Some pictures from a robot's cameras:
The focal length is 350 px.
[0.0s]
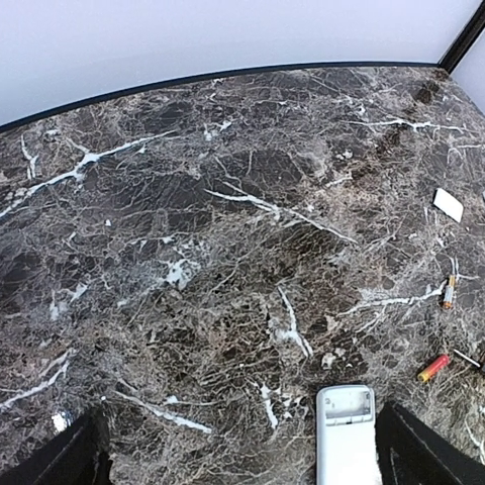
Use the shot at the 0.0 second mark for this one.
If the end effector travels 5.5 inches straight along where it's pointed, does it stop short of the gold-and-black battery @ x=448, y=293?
Yes

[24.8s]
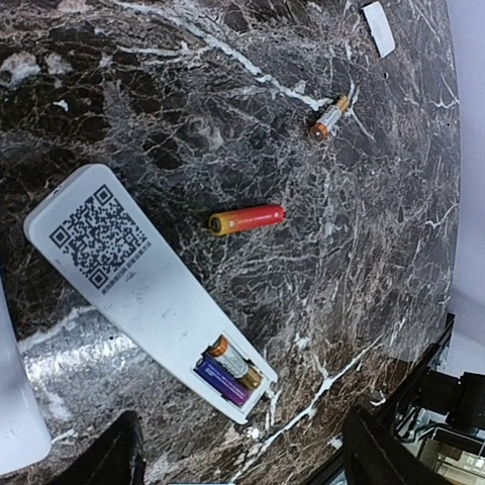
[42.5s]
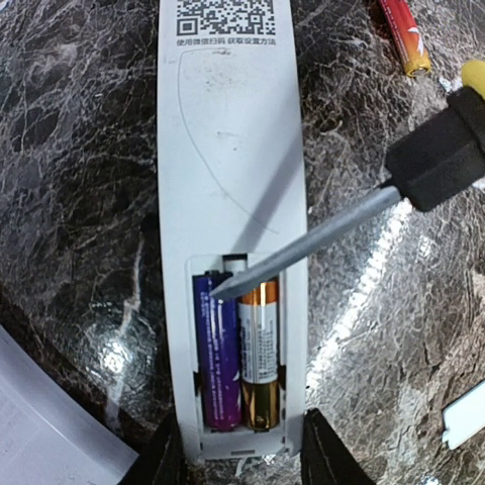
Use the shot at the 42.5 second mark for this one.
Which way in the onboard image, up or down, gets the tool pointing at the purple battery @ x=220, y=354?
Up

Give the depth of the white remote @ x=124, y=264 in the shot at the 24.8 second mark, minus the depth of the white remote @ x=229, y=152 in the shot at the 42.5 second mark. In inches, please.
1.4 inches

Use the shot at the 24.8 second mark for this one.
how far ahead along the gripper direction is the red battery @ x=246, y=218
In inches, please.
3.7 inches

